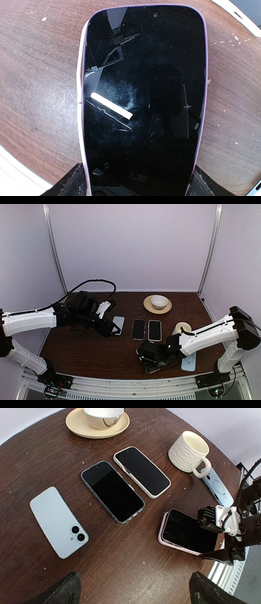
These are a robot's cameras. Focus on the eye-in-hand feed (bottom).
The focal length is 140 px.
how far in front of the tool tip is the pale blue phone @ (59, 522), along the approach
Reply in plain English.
Close to 14.4 cm.
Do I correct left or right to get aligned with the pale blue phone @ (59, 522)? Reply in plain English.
Pretty sure it's left.
